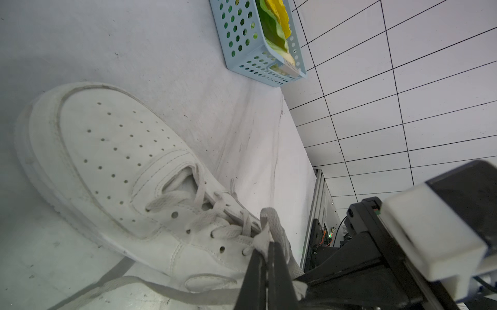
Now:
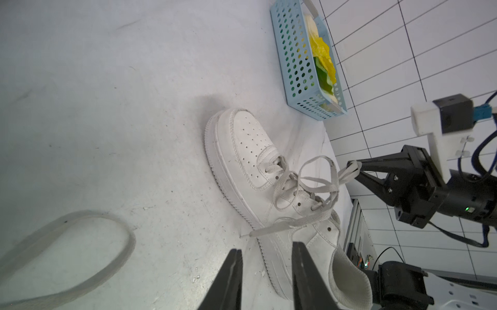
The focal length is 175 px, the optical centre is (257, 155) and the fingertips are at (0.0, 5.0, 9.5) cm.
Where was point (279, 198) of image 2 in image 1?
[185, 248]
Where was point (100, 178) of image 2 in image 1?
out of view
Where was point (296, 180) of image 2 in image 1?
[215, 210]
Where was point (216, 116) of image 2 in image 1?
[29, 105]
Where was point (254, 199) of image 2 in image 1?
[144, 251]
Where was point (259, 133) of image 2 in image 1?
[138, 130]
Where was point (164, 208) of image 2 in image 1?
out of view
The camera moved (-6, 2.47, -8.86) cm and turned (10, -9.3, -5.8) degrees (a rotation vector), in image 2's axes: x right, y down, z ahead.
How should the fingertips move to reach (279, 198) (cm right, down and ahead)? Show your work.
Match in image 1: (185, 248)
Lens distortion: small
With the camera's turn undone = (185, 248) rotated by (-10, 9.3, 5.8) degrees = (200, 277)
Shift in x = 200 - 279 = -79 px
Pixels from centre = 200 - 257 = -57 px
Depth = (focal length * move right - pixels from centre * move ahead) / shift = (175 * (-6) - (-57) * (-8.86)) / (-79) = (-1050 - 505.02) / (-79) = -1555.02 / (-79) = 19.7 cm
Right of the camera: about 2.5 cm
Down from the camera: about 4.5 cm
From the fingertips = (right, down, depth) - fingertips = (2.5, 4.5, 19.7) - (0.0, 5.0, 9.5) = (2.5, -0.5, 10.2) cm
Is that point where the fingertips would close? no
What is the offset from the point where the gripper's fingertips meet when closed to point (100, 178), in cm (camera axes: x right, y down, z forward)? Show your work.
Match in image 1: out of view, so can't triangulate
Depth by eye: about 14.0 cm
Right of the camera = (x - centre x) * depth / focal length = (100 - 257) * 14.0 / 175 = -12.6 cm
Down from the camera = (y - centre y) * depth / focal length = (178 - 155) * 14.0 / 175 = 1.8 cm
From the fingertips = (right, down, depth) - fingertips = (-12.6, 1.8, 14.0) - (0.0, 5.0, 9.5) = (-12.6, -3.2, 4.5) cm
Is that point where the fingertips would close? no
